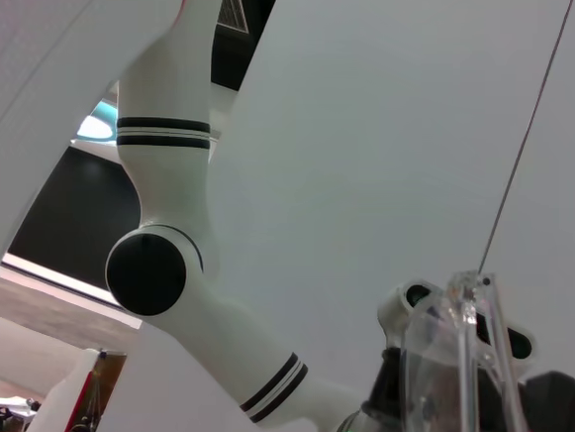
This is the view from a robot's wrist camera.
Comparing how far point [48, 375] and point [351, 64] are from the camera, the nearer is point [351, 64].
